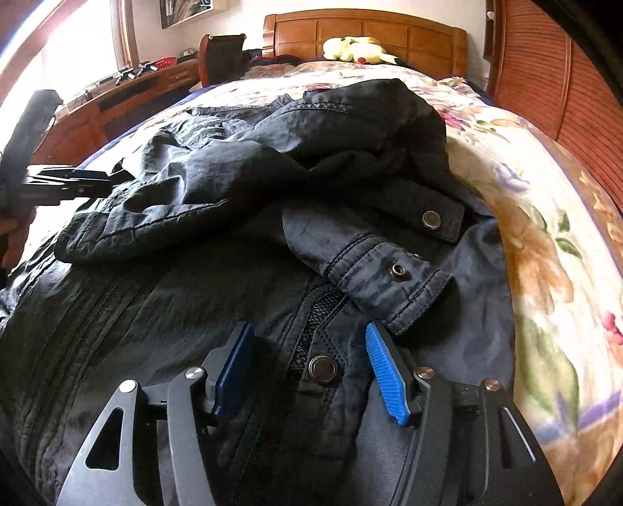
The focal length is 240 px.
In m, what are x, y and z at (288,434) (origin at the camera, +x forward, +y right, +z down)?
(0.090, -0.011, 0.073)

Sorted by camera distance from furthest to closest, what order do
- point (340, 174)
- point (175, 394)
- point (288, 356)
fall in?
point (340, 174) → point (288, 356) → point (175, 394)

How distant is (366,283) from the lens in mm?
117

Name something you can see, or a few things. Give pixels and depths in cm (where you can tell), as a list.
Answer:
- wooden headboard (366, 30)
- yellow plush toy (359, 50)
- metal snap (322, 368): 10.8 cm

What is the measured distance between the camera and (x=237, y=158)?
0.424 feet

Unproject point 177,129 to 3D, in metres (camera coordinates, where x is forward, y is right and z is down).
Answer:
(0.298, -0.215, -0.221)

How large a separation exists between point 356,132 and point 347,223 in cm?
6.7

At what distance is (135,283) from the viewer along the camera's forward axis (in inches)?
5.07

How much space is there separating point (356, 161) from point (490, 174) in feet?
0.843

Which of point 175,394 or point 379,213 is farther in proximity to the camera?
point 379,213

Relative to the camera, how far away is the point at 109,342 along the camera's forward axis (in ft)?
0.348

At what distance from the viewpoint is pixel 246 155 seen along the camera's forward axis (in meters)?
0.129

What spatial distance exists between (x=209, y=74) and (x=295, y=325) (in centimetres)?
136.5

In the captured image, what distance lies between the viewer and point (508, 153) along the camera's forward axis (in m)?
0.314

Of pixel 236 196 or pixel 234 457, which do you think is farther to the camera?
pixel 236 196

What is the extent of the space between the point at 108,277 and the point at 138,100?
4.822ft

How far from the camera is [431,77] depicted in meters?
1.029

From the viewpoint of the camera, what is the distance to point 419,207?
0.166m
